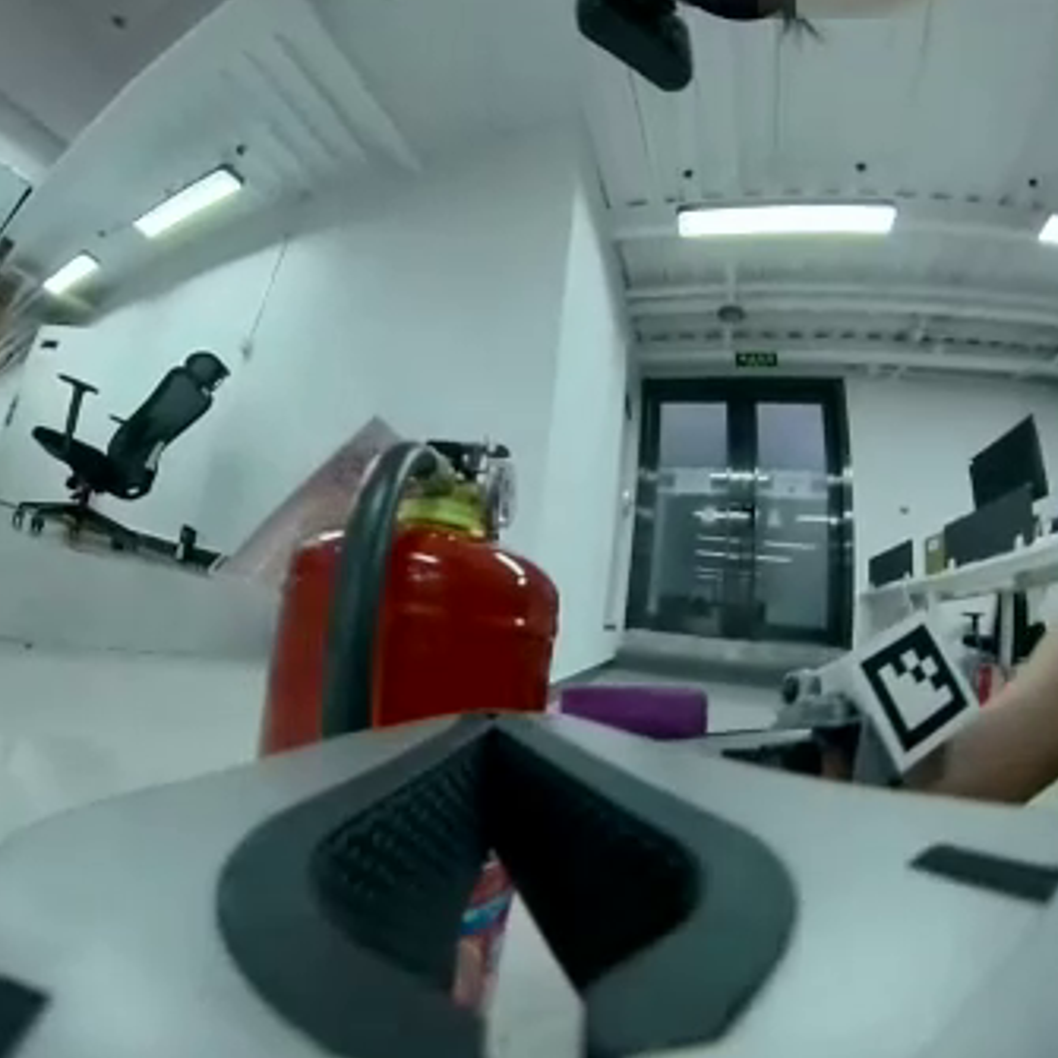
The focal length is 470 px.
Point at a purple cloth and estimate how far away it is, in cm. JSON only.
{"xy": [658, 712], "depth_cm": 23.2}
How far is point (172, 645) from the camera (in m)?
1.370
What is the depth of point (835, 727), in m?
0.186
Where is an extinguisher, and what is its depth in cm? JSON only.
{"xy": [412, 617], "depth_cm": 16.3}
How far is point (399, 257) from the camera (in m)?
2.303
